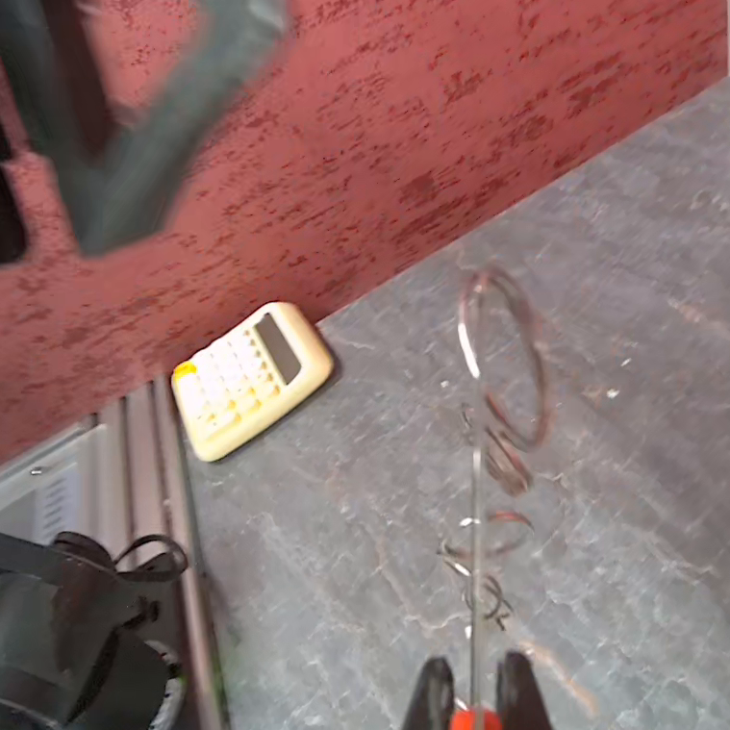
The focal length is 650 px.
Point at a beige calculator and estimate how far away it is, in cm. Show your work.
Position in the image: (245, 380)
Endpoints: (184, 423), (316, 331)
Size in the image = √((316 - 184)² + (423 - 331)²) = 161 px
Physical size ≈ 13.3 cm
Depth = focal length × physical size / size in the image = 650 × 13.3 / 161 = 53.7 cm
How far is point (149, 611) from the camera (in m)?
0.45
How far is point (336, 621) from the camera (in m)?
0.42
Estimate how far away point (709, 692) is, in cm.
33.0
